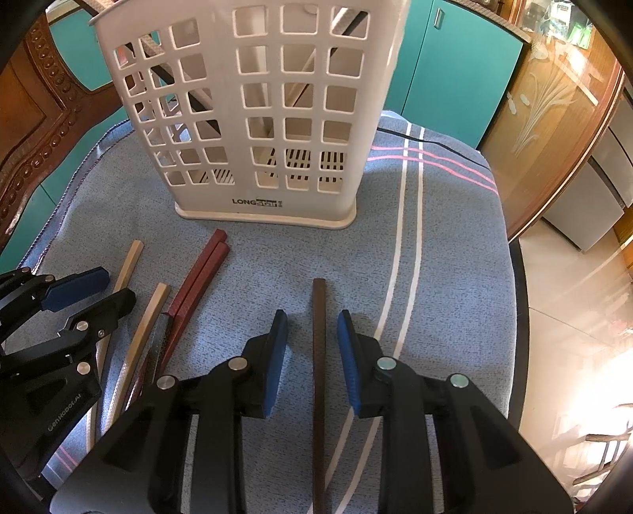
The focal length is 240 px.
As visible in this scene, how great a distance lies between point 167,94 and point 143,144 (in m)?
0.042

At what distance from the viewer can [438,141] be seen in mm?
189

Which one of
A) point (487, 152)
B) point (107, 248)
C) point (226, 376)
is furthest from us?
point (487, 152)

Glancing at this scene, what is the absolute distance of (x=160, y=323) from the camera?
11.0 cm

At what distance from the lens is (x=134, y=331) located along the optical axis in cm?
11.4

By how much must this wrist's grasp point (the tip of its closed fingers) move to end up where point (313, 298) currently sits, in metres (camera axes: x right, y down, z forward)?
(-0.001, -0.014, 0.000)

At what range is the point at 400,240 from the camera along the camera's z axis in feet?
0.486

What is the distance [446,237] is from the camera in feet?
0.479

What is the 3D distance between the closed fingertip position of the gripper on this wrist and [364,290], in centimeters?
3.3

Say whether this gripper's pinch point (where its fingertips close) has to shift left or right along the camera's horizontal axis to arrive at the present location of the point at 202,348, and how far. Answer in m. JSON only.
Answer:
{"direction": "left", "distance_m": 0.060}

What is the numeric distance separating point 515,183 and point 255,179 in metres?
0.911

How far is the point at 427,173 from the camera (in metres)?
0.170

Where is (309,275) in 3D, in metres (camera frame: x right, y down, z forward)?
(-0.002, 0.011, 0.138)

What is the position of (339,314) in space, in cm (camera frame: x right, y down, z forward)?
(1.3, 2.9, 12.0)

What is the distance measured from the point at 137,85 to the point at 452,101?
1.207 metres

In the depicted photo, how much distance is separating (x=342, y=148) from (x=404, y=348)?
106 mm

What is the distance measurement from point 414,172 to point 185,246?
0.579ft

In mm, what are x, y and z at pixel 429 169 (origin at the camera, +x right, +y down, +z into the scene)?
(95, -72, 173)

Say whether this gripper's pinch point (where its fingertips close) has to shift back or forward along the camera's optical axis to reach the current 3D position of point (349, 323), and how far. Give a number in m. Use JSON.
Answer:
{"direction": "back", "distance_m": 0.021}

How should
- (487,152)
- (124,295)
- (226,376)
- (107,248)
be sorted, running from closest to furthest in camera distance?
(226,376) → (124,295) → (107,248) → (487,152)

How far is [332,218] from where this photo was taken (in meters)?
0.154

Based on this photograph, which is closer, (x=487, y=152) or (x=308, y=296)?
(x=308, y=296)

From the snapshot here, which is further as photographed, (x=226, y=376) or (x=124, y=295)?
(x=124, y=295)

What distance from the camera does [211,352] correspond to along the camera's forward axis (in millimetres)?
113

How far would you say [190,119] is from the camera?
92 millimetres

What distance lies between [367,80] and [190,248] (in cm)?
13.8

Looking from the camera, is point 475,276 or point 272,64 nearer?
point 272,64
